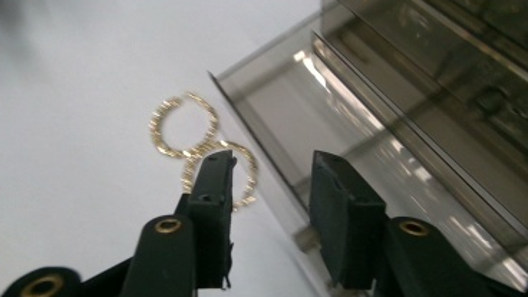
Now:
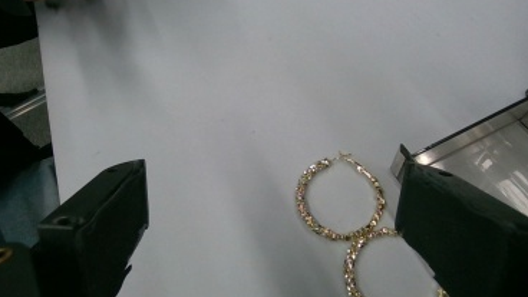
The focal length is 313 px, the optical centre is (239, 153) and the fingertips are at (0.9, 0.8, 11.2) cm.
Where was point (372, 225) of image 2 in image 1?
[206, 140]
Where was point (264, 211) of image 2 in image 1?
[129, 145]
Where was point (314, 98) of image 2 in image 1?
[170, 53]
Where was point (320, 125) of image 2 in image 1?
[174, 73]
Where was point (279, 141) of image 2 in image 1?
[141, 90]
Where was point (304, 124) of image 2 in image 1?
[162, 74]
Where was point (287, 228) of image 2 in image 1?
[145, 155]
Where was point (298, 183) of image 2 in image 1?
[154, 120]
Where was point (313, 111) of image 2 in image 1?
[169, 63]
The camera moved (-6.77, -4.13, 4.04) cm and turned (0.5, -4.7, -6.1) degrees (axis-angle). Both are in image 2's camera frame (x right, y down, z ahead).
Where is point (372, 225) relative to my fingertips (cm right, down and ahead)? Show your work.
Match in image 1: (206, 140)
Lens distortion: small
Corrected for the turn = (206, 140) rotated by (-0.5, 4.7, 6.1) degrees = (233, 141)
Disparity in x = 233 - 372 = -139 px
Pixels from centre = 233 - 239 = -6 px
Depth = (focal length × move right - pixels from centre × move ahead) / disparity = (313 × (-6.77) - (-6) × 4.04) / (-139) = (-2119.01 - (-24.24)) / (-139) = -2094.77 / (-139) = 15.1 cm
Right of the camera = (x - centre x) × depth / focal length = (372 - 239) × 15.1 / 313 = 6.4 cm
Down from the camera = (y - centre y) × depth / focal length = (225 - 153) × 15.1 / 313 = 3.5 cm
Offset = (right, down, depth) - fingertips = (6.4, 3.5, 15.1) - (0.9, 0.8, 11.2) = (5.5, 2.7, 3.9) cm
Would the fingertips close on that exact spot? no
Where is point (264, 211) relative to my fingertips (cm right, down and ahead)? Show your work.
Match in image 1: (129, 145)
Lens distortion: small
Corrected for the turn = (129, 145) rotated by (-0.5, 4.7, 6.1) degrees = (158, 138)
Disparity in x = 158 - 264 = -106 px
Pixels from centre = 158 - 239 = -81 px
Depth = (focal length × move right - pixels from centre × move ahead) / disparity = (313 × (-6.77) - (-81) × 4.04) / (-106) = (-2119.01 - (-327.24)) / (-106) = -1791.77 / (-106) = 16.9 cm
Right of the camera = (x - centre x) × depth / focal length = (264 - 239) × 16.9 / 313 = 1.3 cm
Down from the camera = (y - centre y) × depth / focal length = (211 - 153) × 16.9 / 313 = 3.1 cm
Offset = (right, down, depth) - fingertips = (1.3, 3.1, 16.9) - (0.9, 0.8, 11.2) = (0.4, 2.3, 5.7) cm
Would the fingertips close on that exact spot? no
